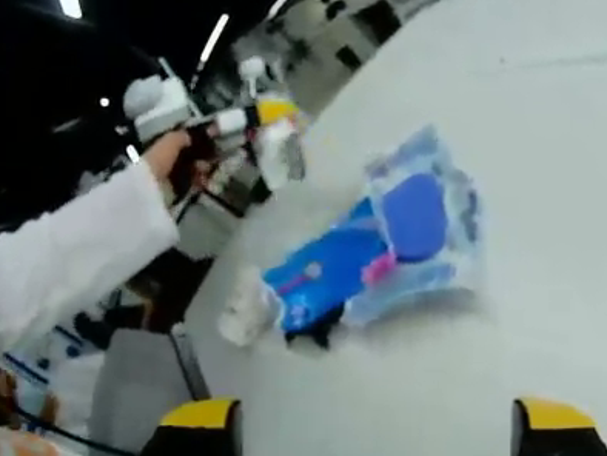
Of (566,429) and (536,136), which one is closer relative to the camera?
(566,429)

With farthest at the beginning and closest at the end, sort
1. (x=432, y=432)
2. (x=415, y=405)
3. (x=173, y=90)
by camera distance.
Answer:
1. (x=173, y=90)
2. (x=415, y=405)
3. (x=432, y=432)

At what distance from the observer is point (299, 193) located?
560 mm

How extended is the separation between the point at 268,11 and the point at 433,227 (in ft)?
15.398

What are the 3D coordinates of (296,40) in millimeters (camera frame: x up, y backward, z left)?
(2568, -3973, 209)

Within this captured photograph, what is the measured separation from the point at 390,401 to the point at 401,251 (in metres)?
0.122

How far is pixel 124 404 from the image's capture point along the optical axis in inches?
14.51

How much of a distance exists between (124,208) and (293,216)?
281mm

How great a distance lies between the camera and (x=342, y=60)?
13.038ft

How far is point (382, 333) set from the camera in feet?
0.807

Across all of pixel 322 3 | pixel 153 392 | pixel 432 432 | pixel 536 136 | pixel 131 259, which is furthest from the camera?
pixel 322 3

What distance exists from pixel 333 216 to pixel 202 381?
331 mm

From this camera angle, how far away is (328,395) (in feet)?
0.818

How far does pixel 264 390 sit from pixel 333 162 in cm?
36.7

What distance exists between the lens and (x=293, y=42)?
4002mm

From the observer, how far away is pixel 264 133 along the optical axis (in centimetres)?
36.0

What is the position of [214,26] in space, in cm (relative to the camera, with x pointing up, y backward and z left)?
(287.4, -394.5, 140.8)

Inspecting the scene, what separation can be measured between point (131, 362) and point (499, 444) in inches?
21.12

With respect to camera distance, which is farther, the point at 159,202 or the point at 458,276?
the point at 159,202

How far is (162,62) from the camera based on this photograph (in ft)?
1.984

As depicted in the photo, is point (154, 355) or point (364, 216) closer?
point (364, 216)

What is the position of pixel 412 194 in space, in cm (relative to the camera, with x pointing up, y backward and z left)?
(3.3, -30.4, -10.4)

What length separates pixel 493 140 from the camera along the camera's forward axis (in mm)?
275
